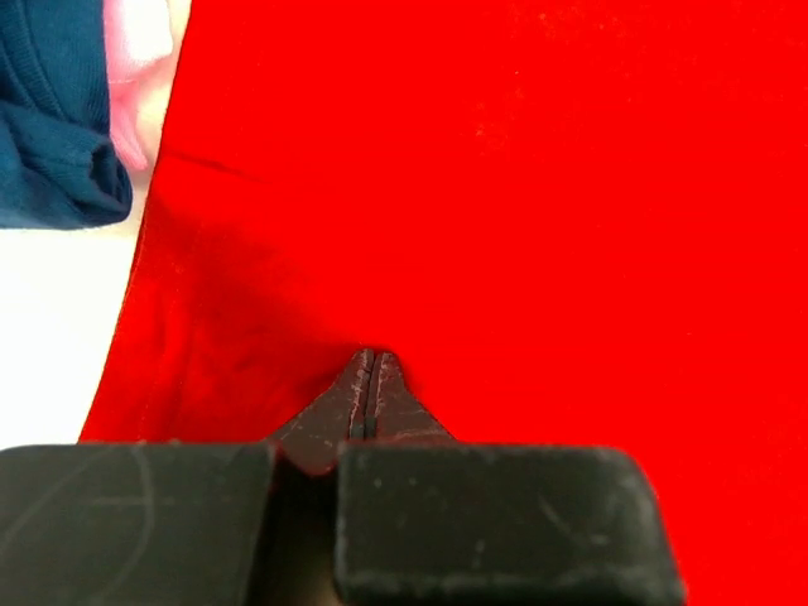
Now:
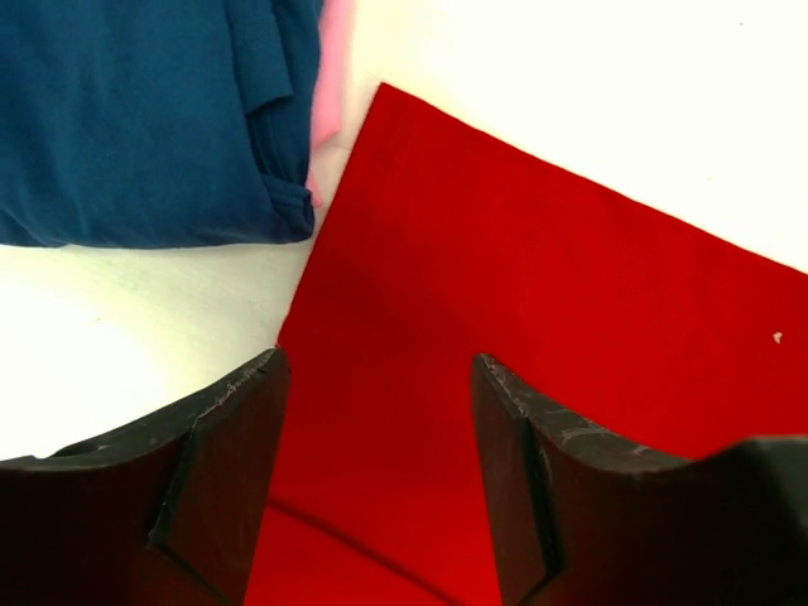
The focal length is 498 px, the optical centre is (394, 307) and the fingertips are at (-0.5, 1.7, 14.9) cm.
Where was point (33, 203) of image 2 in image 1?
out of view
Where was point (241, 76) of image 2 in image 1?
out of view
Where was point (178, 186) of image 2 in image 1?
out of view
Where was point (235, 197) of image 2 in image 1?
out of view
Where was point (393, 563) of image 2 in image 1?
out of view
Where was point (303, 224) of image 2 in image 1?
[95, 194]
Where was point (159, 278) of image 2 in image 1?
out of view
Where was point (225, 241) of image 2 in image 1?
out of view
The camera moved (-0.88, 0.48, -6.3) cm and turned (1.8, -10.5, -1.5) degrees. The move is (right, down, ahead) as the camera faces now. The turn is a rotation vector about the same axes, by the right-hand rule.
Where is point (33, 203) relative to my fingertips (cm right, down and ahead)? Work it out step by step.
Match in image 1: out of view, so can't triangulate
Depth ~ 16.7 cm
Right of the camera ~ -12.3 cm
Down from the camera ~ -3.5 cm
From the fingertips = (right, down, depth) - fingertips = (-12.3, -3.5, 16.7) - (-0.5, 1.7, 14.9) = (-11.8, -5.2, 1.8) cm
Between the fingers? no
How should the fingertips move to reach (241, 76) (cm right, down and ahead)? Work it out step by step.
Match in image 1: out of view, so can't triangulate
Depth ~ 15.6 cm
Right of the camera = (x - centre x) * depth / focal length = (241 - 394) * 15.6 / 498 = -4.8 cm
Down from the camera = (y - centre y) * depth / focal length = (76 - 307) * 15.6 / 498 = -7.2 cm
From the fingertips = (right, down, depth) - fingertips = (-4.8, -7.2, 15.6) - (-0.5, 1.7, 14.9) = (-4.3, -8.9, 0.7) cm
Between the fingers? no
